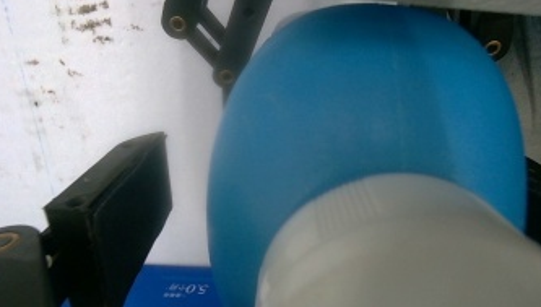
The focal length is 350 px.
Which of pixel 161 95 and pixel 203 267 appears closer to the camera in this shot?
pixel 161 95

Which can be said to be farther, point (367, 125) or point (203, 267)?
point (203, 267)

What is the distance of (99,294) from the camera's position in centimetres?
7.0

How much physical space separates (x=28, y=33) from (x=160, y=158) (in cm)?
23.2

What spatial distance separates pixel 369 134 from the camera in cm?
7.6

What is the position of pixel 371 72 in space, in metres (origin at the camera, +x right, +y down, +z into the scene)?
(0.022, -0.018, 0.076)

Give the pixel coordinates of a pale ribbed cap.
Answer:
(424, 268)

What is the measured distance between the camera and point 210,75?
252 mm

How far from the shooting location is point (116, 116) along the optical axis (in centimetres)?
26.8

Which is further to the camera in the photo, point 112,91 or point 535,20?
point 535,20

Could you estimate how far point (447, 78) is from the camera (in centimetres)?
7.9

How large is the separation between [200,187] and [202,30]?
182 millimetres

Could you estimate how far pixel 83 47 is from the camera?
251mm

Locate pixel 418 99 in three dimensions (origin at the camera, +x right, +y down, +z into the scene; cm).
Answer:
(3.3, -1.2, 7.7)

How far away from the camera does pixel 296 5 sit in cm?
23.3

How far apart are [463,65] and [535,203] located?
0.108 feet

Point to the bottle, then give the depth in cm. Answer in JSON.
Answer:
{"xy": [367, 122], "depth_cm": 7.6}

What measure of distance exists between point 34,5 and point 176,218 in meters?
0.19

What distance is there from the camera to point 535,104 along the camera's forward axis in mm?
347
